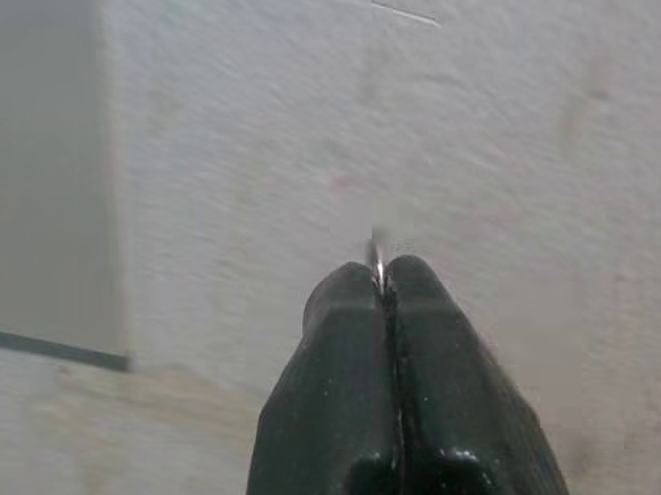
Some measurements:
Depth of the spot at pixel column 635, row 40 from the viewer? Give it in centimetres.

Along the camera's viewing axis, the spot at pixel column 635, row 40 is 14.2cm out.

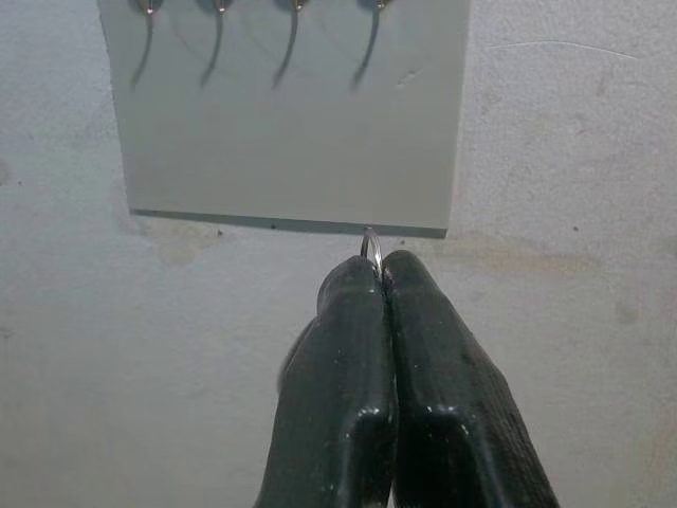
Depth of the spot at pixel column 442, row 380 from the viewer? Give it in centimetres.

Along the camera's viewing axis, the spot at pixel column 442, row 380 is 6.0cm out.

